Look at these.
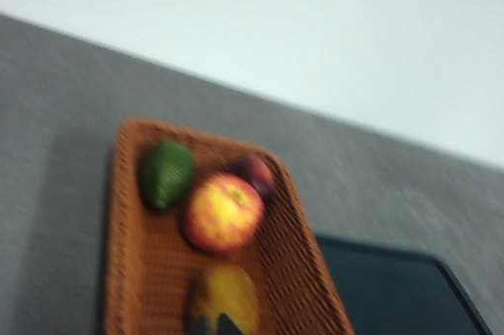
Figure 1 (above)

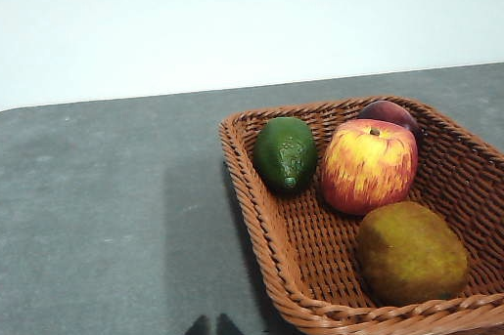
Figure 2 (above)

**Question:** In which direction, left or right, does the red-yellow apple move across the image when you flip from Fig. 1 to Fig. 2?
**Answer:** Right.

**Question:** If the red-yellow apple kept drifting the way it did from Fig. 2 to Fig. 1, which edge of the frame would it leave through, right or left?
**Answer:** Left.

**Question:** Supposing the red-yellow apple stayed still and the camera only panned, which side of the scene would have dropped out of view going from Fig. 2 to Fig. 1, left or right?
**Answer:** Left.

